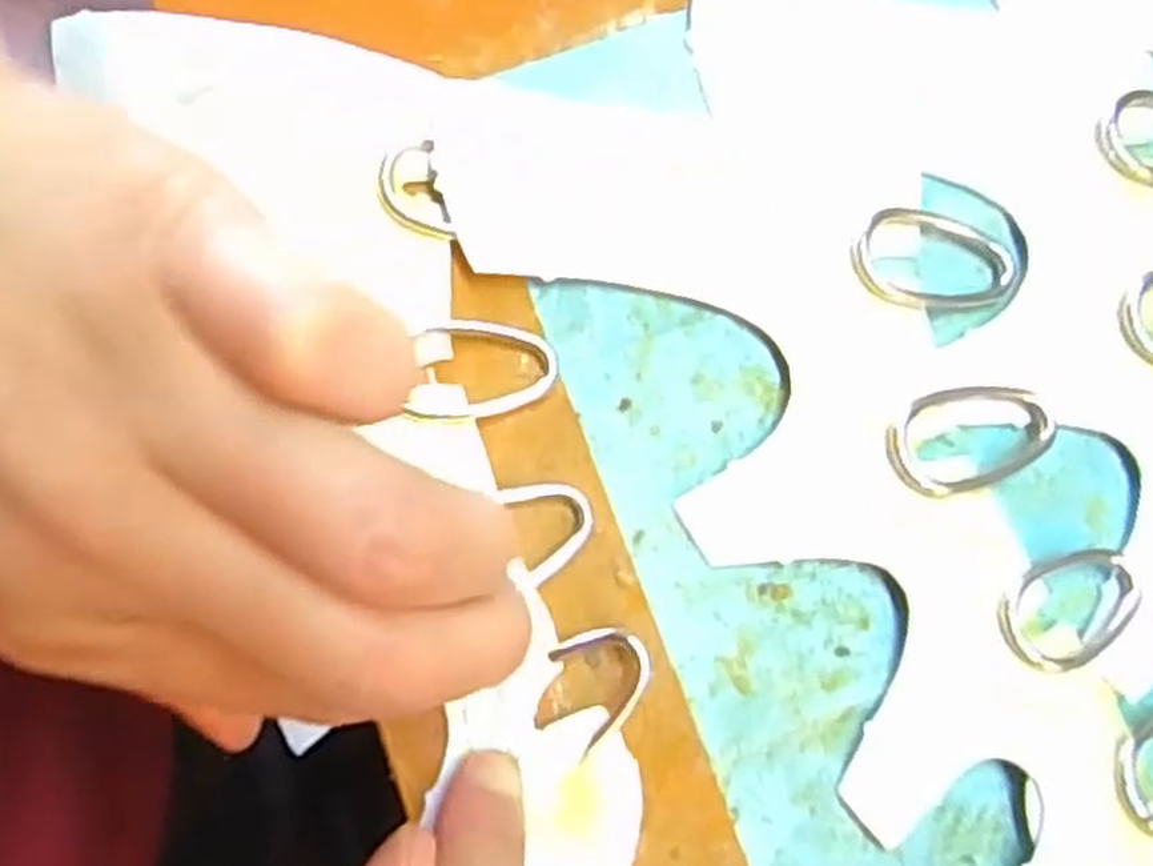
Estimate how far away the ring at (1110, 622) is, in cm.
19.1
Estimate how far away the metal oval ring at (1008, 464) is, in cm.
19.8
